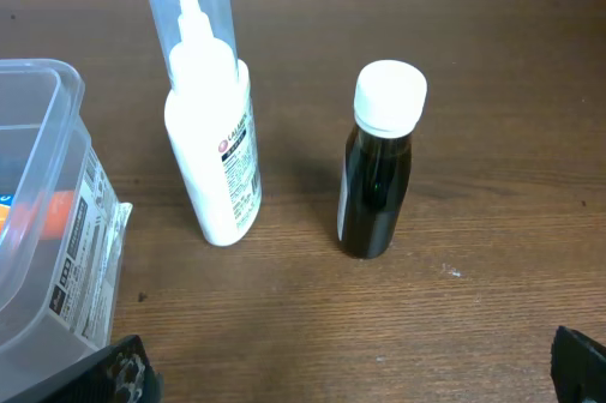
**Looking at the image, is the white bottle at (208,109) situated on the gripper's left or right? Tell me briefly.**
I'm going with left.

**How far does the arm still need to advance before the fingertips are even with the dark bottle at (391,88) in mm? Tell me briefly.**
99 millimetres.

**fingertips to the white bottle at (208,109), forward component along the gripper's axis only in mm? Tell me briefly.**
About 99 millimetres, forward only.

**Find the left/right offset of the dark bottle at (391,88) relative to the tips of the gripper. Report lengths in mm. Tell me briefly.**
About 24 millimetres to the right.

